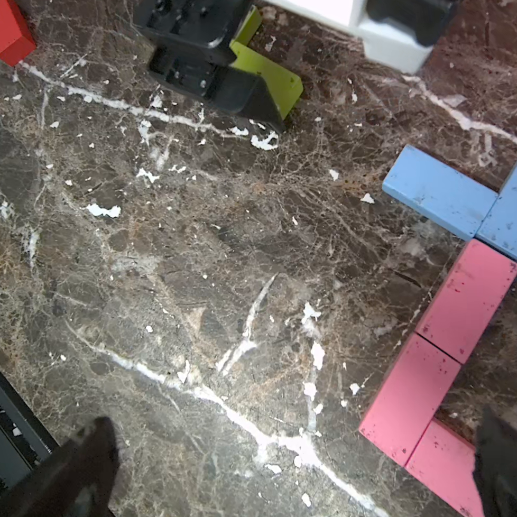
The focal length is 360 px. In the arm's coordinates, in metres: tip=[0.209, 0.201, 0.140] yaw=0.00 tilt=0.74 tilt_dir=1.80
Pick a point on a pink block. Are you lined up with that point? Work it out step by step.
Pink block: at (458, 315)
Going straight down, the gripper lands at: (337, 375)
Offset right in the image ≈ 0.069 m
Offset up in the image ≈ 0.033 m
Image right, in the arm's axes = (cos(yaw), sin(yaw)) = (cos(0.00), sin(0.00)) = (1.000, 0.000)
Image up, in the arm's axes = (-sin(yaw), cos(yaw)) = (0.000, 1.000)
Move = offset right * image right + offset up * image up = 0.069 * (1.000, 0.000) + 0.033 * (0.000, 1.000) = (0.069, 0.033) m
New position = tip + move = (0.209, 0.201) + (0.069, 0.033) = (0.278, 0.234) m
Length of the move = sqrt(0.069^2 + 0.033^2) = 0.076 m
Lined up (within 0.02 m)? 0.076 >= 0.02, so no
